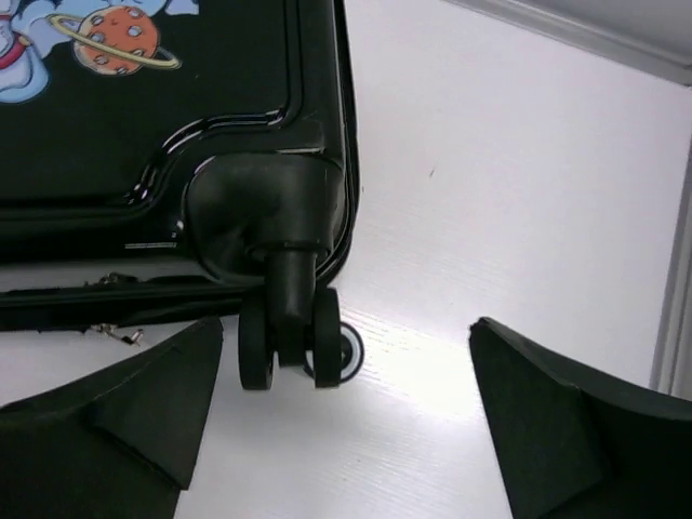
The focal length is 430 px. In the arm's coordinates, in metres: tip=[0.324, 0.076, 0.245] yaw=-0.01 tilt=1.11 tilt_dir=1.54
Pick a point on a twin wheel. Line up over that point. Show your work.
Twin wheel: at (283, 337)
Where the gripper would land: (341, 338)
Gap right in the picture ≈ -0.026 m
Gap up in the picture ≈ 0.000 m
Picture right, in the arm's axes = (cos(yaw), sin(yaw)) = (cos(-0.01), sin(-0.01)) = (1.000, -0.010)
Picture up, in the arm's axes = (-sin(yaw), cos(yaw)) = (0.010, 1.000)
Move = gap right × picture right + gap up × picture up = -0.026 × (1.000, -0.010) + 0.000 × (0.010, 1.000) = (-0.026, 0.000) m
New position = tip + move = (0.324, 0.076) + (-0.026, 0.000) = (0.298, 0.076) m
Distance to move = √((-0.026)² + 0.000²) = 0.026 m
Lined up already (within 0.02 m)? 0.026 ≥ 0.02, so no
